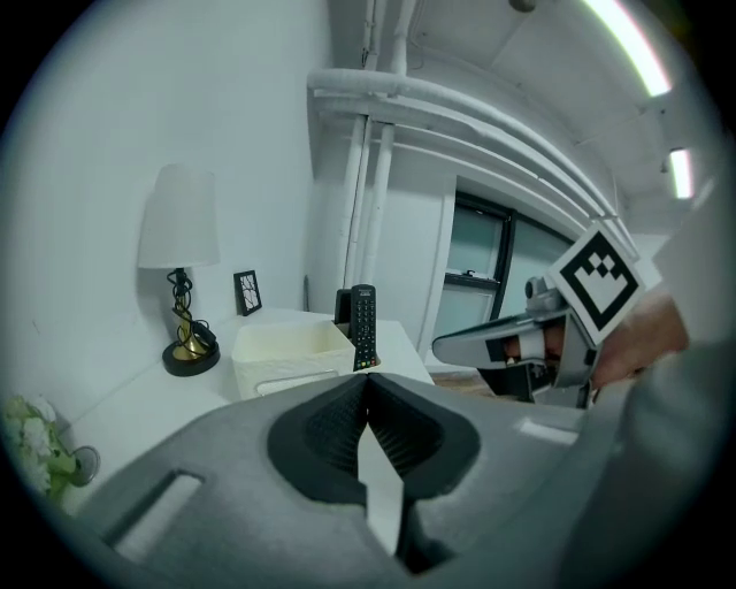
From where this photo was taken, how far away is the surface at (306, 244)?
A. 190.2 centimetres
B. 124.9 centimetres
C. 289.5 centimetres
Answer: B.
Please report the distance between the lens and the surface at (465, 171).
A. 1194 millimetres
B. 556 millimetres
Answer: A.
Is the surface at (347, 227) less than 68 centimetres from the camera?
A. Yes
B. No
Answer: B.
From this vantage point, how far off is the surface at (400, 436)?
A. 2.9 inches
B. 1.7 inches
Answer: A.
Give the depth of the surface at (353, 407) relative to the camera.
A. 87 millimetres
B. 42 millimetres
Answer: A.
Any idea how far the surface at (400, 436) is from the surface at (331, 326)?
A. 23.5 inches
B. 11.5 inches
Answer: B.
